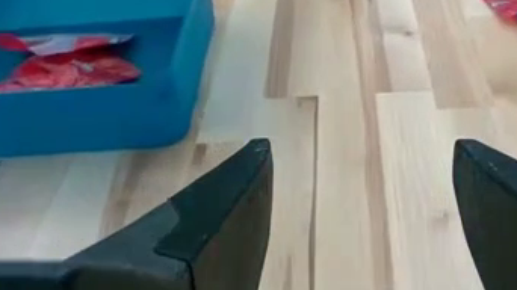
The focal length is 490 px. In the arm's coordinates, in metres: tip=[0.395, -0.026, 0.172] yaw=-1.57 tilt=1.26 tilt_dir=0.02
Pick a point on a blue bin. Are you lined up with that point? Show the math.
Blue bin: pixel (15, 124)
Spot straight below the gripper: below the image
Gap right in the image ≈ -0.223 m
Gap up in the image ≈ 0.159 m
Image right, in the arm's axes = (cos(yaw), sin(yaw)) = (cos(-1.57), sin(-1.57)) = (0.001, -1.000)
Image up, in the arm's axes = (-sin(yaw), cos(yaw)) = (1.000, 0.001)
Move = gap right × image right + gap up × image up = -0.223 × (0.001, -1.000) + 0.159 × (1.000, 0.001) = (0.159, 0.223) m
New position = tip + move = (0.395, -0.026) + (0.159, 0.223) = (0.554, 0.197) m
Distance to move = √(0.159² + 0.223²) = 0.274 m
Lined up (within 0.02 m)? 0.274 ≥ 0.02, so no
